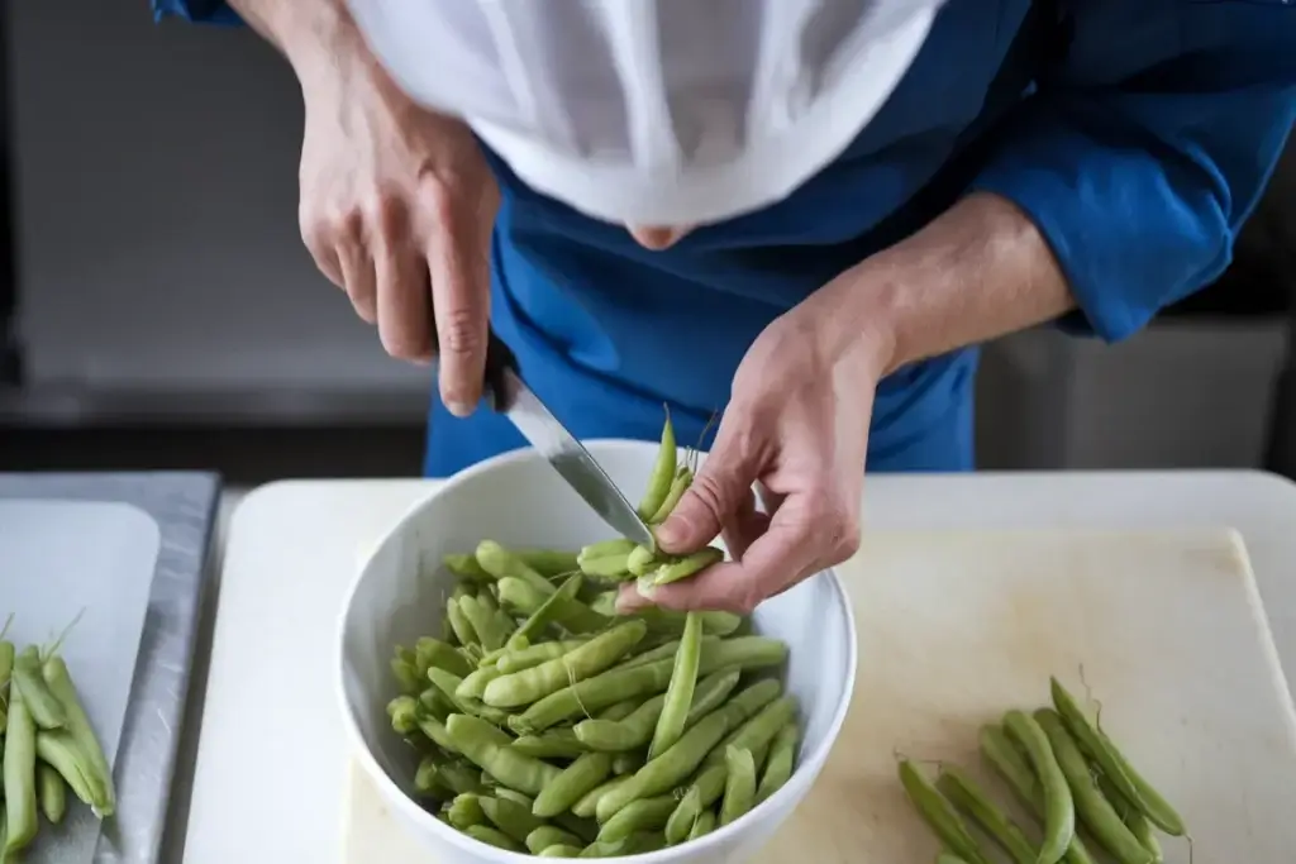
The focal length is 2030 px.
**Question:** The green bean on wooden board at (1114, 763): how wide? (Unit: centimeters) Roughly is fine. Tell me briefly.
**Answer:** Best guess: 1 cm.

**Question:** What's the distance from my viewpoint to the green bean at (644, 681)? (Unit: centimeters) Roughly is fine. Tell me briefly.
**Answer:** Its depth is about 84 cm.

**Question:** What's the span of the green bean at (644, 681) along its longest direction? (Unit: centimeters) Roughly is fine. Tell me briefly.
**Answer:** Around 12 cm long.

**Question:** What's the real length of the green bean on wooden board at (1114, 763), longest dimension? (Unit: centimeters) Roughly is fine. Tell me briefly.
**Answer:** Around 8 cm long.

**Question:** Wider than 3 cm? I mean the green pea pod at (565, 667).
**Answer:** no

